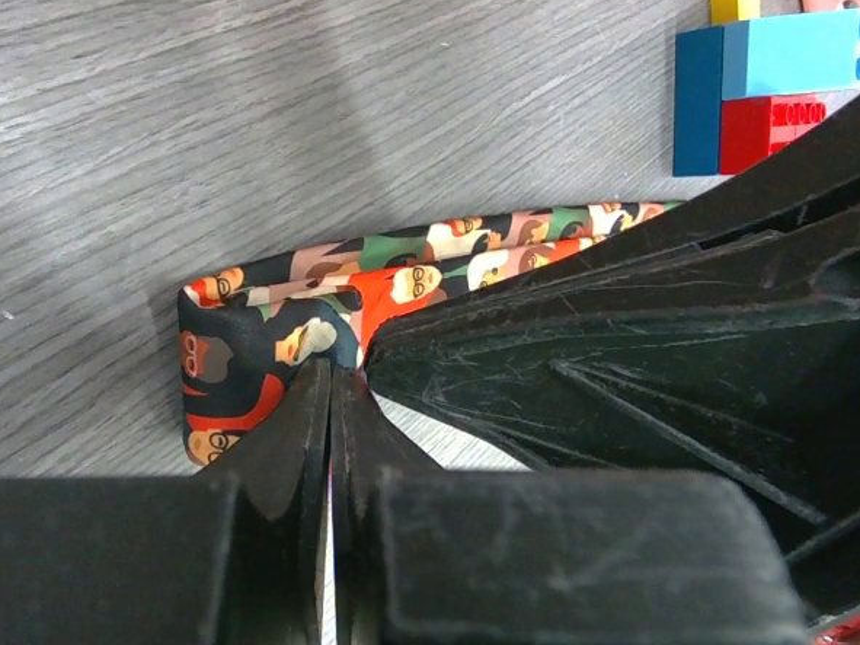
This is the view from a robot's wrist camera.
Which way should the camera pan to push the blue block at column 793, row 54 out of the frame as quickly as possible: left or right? left
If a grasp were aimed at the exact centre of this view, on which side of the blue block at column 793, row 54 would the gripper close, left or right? left
